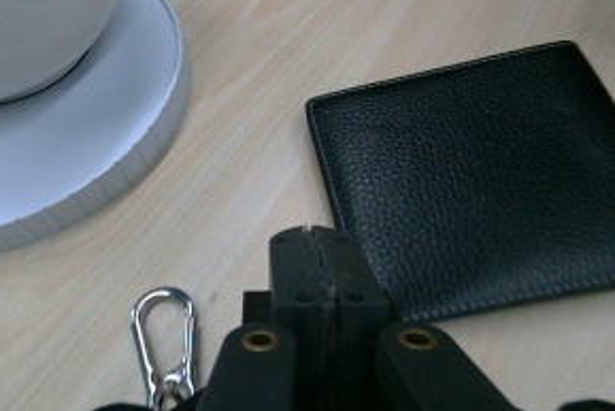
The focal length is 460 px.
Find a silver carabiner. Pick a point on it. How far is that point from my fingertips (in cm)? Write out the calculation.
Where the fingertips would meet: at (311, 263), depth ≈ 11.4 cm
Silver carabiner: at (177, 384), depth ≈ 14.6 cm
Forward = object depth - fingertip depth = 14.6 - 11.4 = 3.2 cm
Right of the fingertips ≈ -4.0 cm
Down from the fingertips ≈ 4.0 cm
Total distance = √(forward² + right² + down²) = √(3.2² + (-4.0)² + 4.0²) = 6.5 cm
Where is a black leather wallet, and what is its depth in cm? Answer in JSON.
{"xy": [505, 205], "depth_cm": 15.6}
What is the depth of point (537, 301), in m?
0.145
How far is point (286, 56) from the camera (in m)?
0.219
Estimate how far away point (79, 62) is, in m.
0.204
